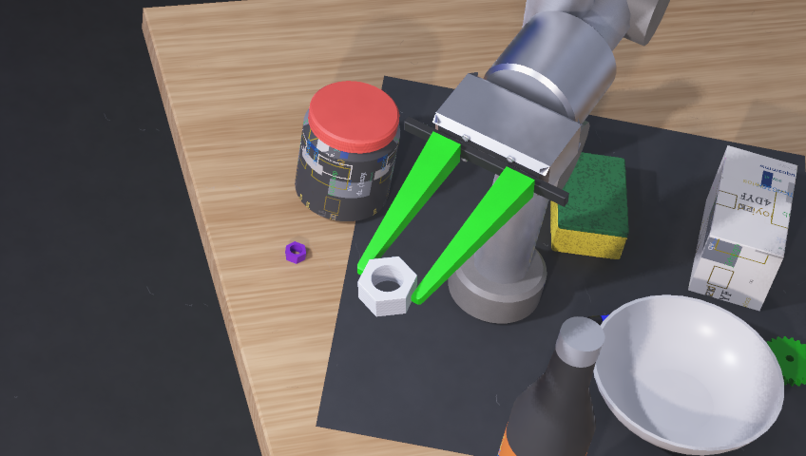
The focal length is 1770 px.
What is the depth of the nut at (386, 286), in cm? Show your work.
Physical size ≈ 3.6 cm
Endpoints: (358, 286), (416, 286)
Size in pixels = 416 - 358 = 58 px
Distance = focal length × physical size / size in pixels = 1770 × 3.6 / 58 = 109.9 cm
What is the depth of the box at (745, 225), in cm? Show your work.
Physical size ≈ 13.5 cm
Endpoints: (724, 300), (765, 157)
Size in pixels = √((765 - 724)² + (300 - 157)²) = 149 px
Distance = focal length × physical size / size in pixels = 1770 × 13.5 / 149 = 160.4 cm
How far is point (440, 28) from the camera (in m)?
1.729
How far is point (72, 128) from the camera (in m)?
2.834
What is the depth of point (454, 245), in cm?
111.6
